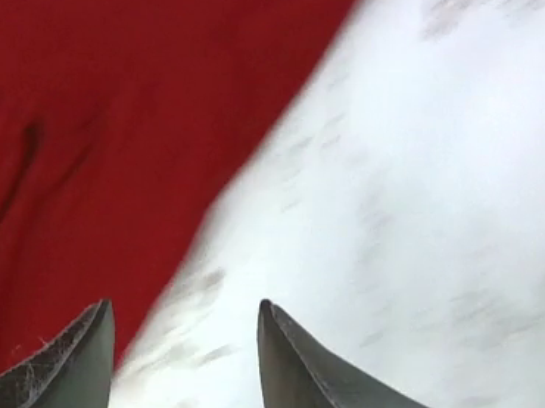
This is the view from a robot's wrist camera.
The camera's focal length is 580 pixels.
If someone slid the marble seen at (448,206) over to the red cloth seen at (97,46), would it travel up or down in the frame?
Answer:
up
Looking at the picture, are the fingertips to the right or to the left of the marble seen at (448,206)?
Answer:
left
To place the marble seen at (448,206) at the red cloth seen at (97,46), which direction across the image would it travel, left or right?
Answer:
left
